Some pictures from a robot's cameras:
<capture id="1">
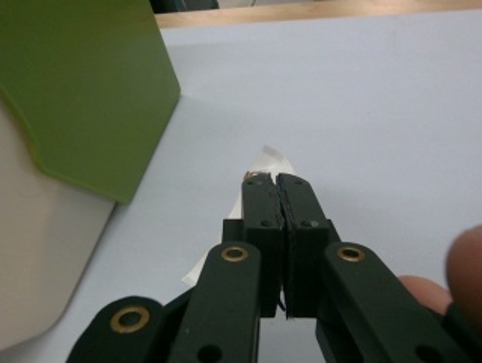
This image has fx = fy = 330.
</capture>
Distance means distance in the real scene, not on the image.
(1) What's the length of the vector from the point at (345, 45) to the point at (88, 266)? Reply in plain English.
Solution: Somewhere around 10.4 in.
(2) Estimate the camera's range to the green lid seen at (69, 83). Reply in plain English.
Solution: I'd estimate 6.1 in.
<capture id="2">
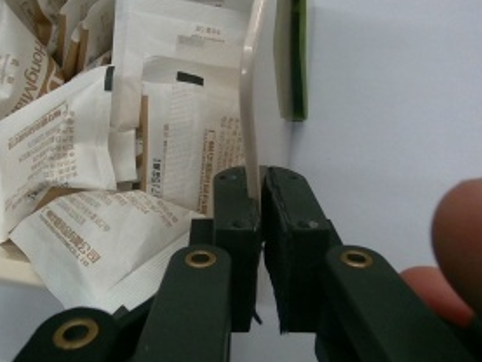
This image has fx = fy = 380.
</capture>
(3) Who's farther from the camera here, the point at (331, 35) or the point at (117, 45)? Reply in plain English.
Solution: I think the point at (331, 35).
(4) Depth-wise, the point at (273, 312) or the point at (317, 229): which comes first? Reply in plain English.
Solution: Should be the point at (317, 229).
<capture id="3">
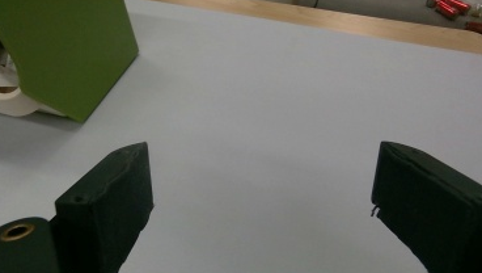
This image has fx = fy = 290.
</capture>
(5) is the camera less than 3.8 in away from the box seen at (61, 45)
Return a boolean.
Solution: False
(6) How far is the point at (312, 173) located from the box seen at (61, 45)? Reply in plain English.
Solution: ~8.9 in
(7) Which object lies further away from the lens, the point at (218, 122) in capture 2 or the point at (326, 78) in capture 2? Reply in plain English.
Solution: The point at (326, 78) in capture 2, it's more distant.
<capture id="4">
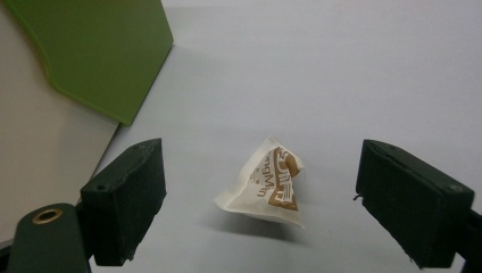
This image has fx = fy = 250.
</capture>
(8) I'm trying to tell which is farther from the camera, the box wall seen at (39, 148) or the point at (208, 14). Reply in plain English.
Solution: The farther one is the point at (208, 14).
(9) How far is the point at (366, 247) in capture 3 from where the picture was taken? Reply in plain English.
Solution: Roughly 7.8 in.
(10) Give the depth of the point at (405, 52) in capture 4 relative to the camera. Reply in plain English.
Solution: That's 8.7 in.
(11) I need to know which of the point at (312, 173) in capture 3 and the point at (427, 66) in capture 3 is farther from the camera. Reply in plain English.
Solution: The point at (427, 66) in capture 3 is farther.
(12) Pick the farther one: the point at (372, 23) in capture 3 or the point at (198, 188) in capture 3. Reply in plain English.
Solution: The point at (372, 23) in capture 3 sits farther back.
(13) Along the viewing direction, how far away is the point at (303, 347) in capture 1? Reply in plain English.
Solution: Somewhere near 5.5 in.
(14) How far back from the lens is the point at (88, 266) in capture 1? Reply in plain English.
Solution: Roughly 7.3 in.
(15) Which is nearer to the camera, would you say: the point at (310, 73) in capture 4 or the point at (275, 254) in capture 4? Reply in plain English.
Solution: The point at (275, 254) in capture 4 is closer.
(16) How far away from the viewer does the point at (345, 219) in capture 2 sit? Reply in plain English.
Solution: Estimated at 6.6 in.
